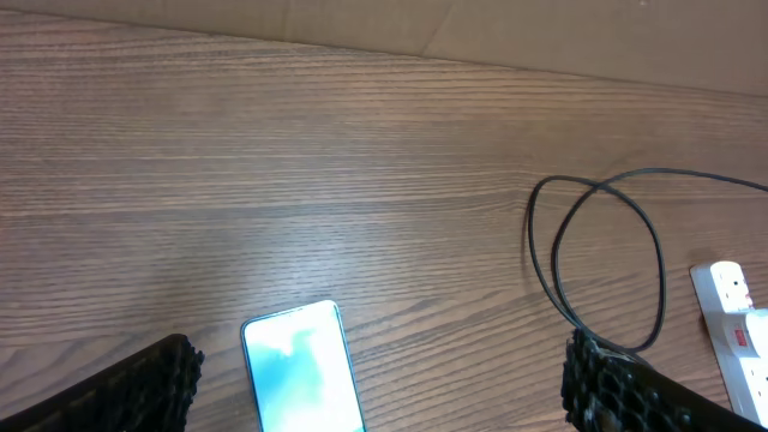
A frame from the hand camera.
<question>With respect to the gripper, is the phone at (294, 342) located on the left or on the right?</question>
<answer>left</answer>
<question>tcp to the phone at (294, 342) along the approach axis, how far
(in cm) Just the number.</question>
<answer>15.7</answer>
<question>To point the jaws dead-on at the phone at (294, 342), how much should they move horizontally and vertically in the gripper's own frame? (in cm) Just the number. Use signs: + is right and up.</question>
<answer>[-7.0, -14.8]</answer>
